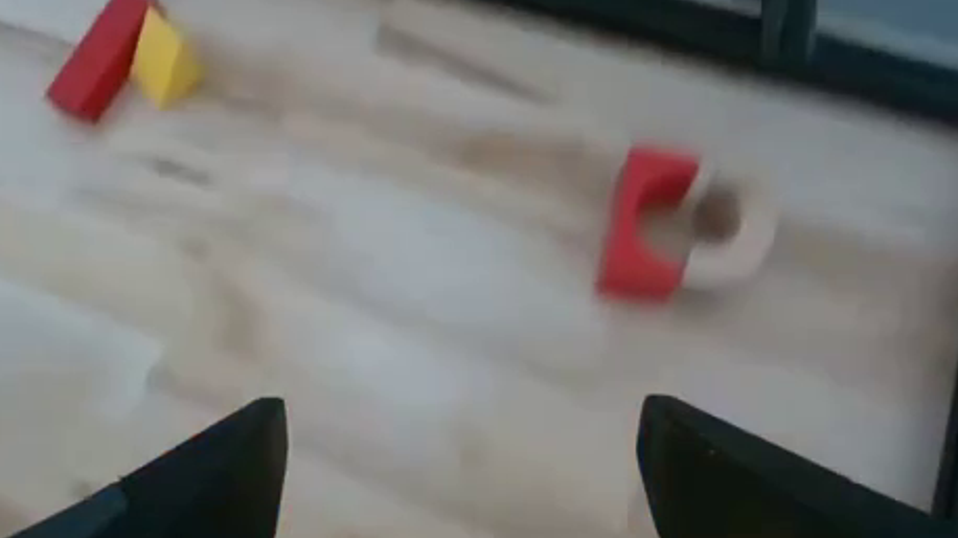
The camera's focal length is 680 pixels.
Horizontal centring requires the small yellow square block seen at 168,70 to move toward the right.
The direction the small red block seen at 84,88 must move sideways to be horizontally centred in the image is right.
